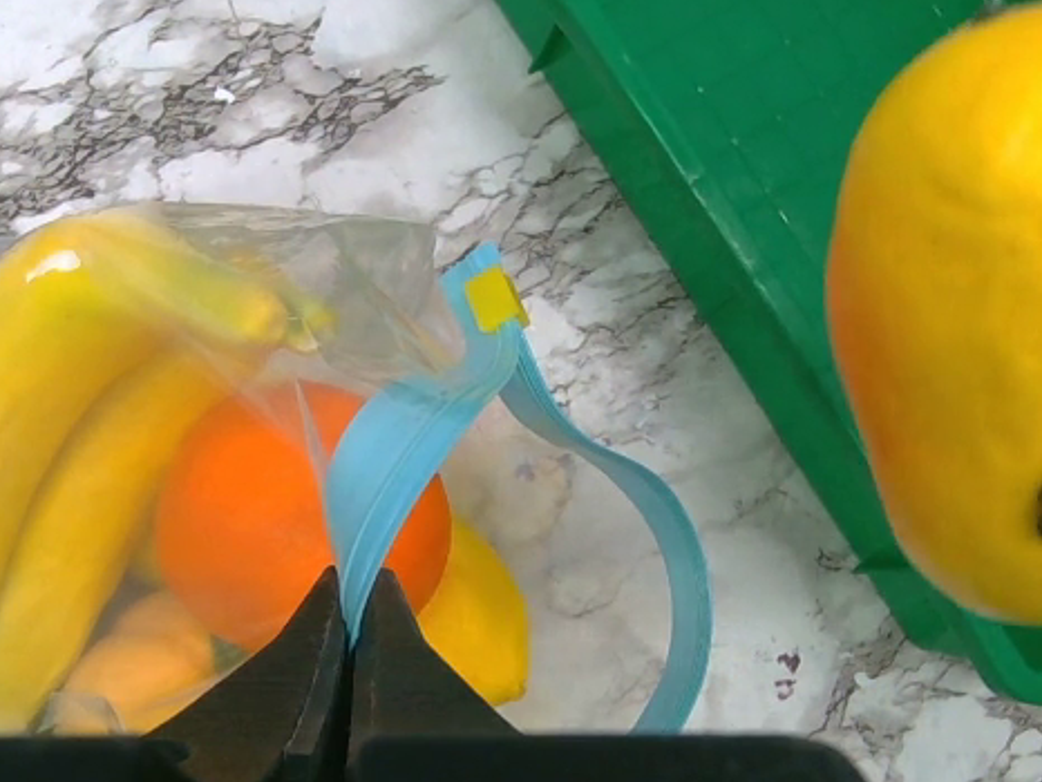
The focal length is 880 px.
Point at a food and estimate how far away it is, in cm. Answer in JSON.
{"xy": [967, 273], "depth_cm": 13.1}
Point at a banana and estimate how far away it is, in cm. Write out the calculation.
Location: (92, 510)
Edges: (38, 494), (132, 551)
Span in pixels = sqrt((132 - 38)^2 + (551 - 494)^2) = 110 px
Real span: about 2.8 cm
Distance from the camera = focal length * real span / span in pixels = 880 * 2.8 / 110 = 22.4 cm
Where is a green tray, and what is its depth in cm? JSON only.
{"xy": [718, 61], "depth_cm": 38.7}
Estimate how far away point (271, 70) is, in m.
0.361
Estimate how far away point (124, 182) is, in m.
0.347
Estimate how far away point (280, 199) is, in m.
0.355
